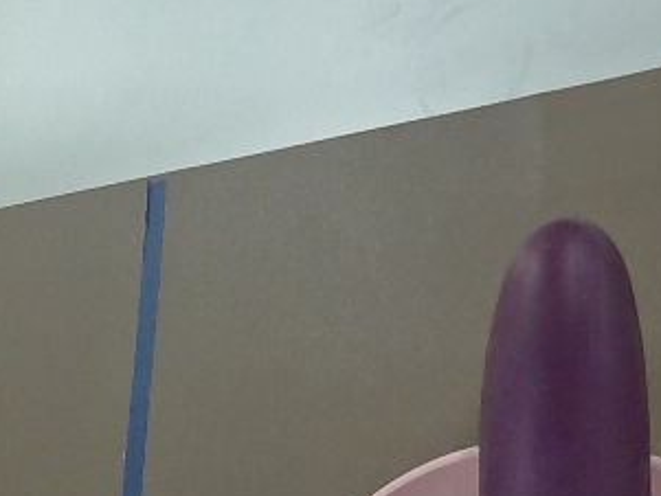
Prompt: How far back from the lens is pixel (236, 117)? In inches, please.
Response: 21.7 in

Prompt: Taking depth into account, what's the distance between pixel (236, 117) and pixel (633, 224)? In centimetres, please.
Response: 29.3 cm

